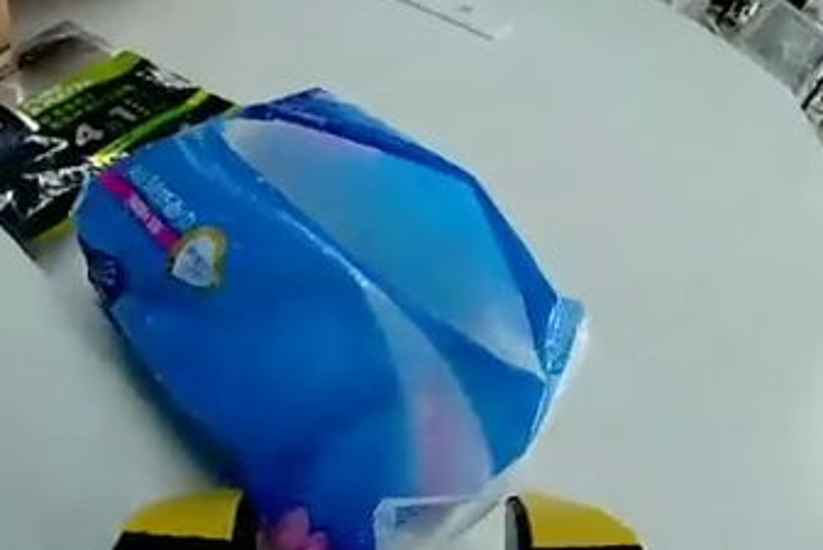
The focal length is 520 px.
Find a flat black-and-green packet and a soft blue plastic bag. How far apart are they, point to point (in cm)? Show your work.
Flat black-and-green packet: at (57, 125), depth ~ 20.2 cm
Soft blue plastic bag: at (313, 306), depth ~ 10.0 cm
Difference across the image ~ 15.5 cm
Depth difference = 20.2 - 10.0 = 10.2 cm
Total distance = sqrt(difference across the image**2 + depth difference**2) = sqrt(15.5**2 + 10.2**2) = 18.6 cm
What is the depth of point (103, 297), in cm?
12.3
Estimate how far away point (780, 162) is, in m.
0.402
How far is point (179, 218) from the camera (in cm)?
11.4
